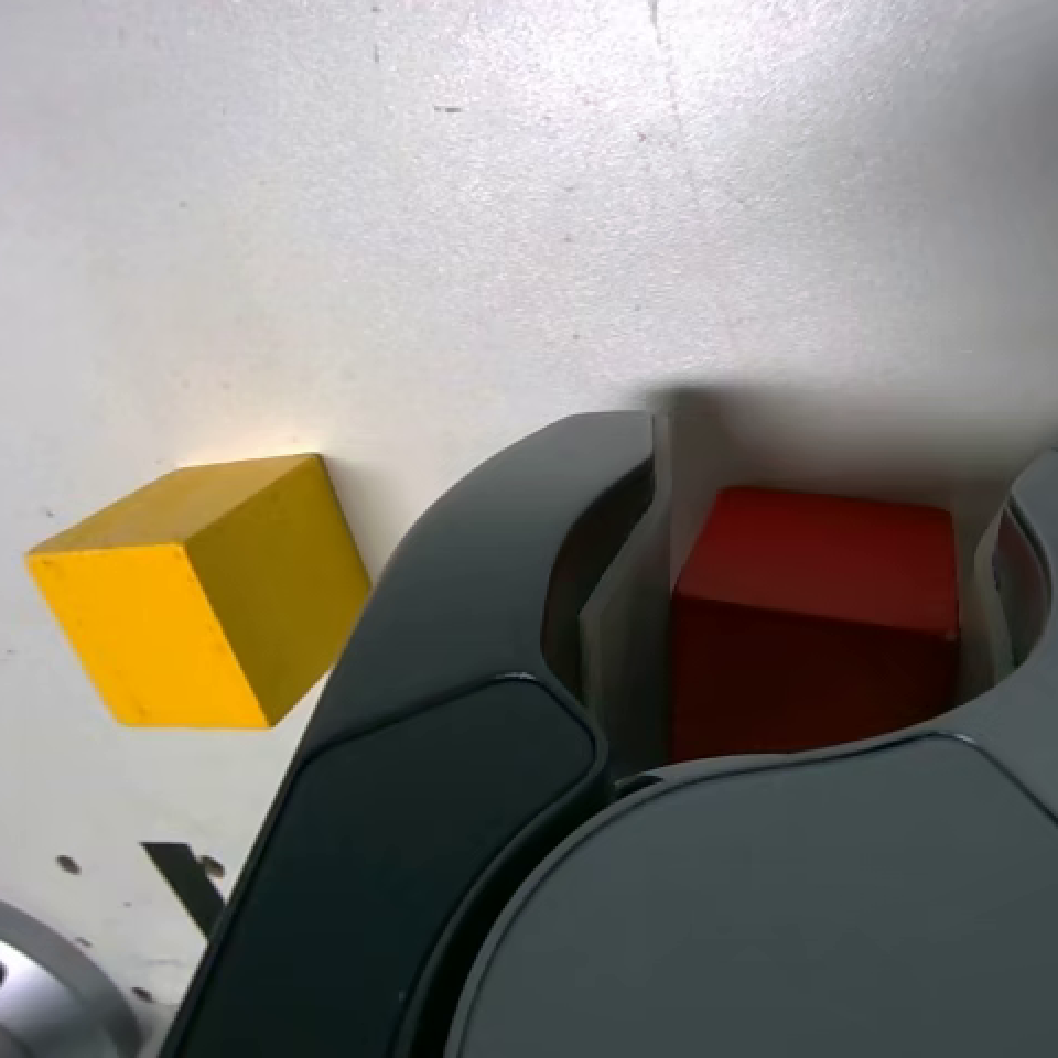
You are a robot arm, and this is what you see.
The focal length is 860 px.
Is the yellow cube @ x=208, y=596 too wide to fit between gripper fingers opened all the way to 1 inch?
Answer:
Yes
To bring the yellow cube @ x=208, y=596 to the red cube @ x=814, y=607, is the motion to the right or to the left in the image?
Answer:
Right
